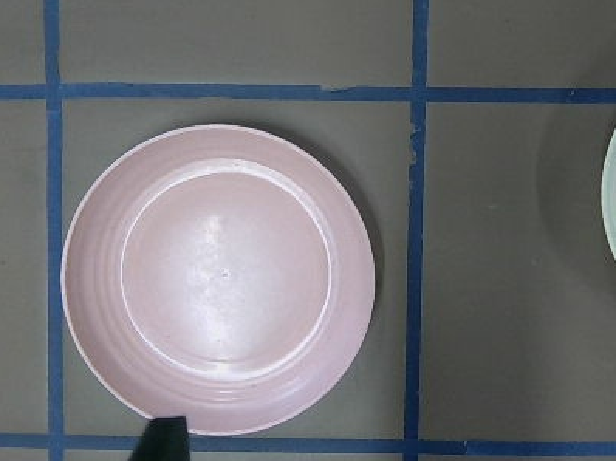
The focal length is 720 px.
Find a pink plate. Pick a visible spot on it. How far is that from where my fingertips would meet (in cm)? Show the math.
Where the fingertips would meet: at (403, 428), depth ~ 16.0 cm
Pink plate: at (219, 279), depth ~ 48.6 cm
Ahead = object depth - fingertip depth = 48.6 - 16.0 = 32.6 cm
Right of the fingertips ~ -10.0 cm
Down from the fingertips ~ 1.6 cm
Distance = sqrt(ahead**2 + right**2 + down**2) = sqrt(32.6**2 + (-10.0)**2 + 1.6**2) = 34.1 cm
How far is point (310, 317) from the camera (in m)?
0.488
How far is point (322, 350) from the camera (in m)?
0.483
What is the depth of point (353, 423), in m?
0.494
